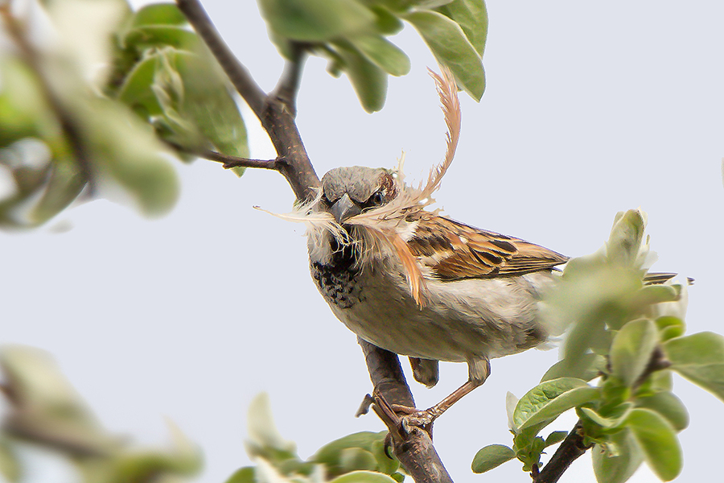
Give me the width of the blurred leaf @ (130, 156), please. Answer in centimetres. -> Looks like 2.1 centimetres.
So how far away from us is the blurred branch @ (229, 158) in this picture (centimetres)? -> 42.6 centimetres or so.
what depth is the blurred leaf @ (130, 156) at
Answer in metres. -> I'd estimate 0.291 metres.
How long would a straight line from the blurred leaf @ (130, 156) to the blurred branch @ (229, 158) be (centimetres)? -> Approximately 13.6 centimetres.
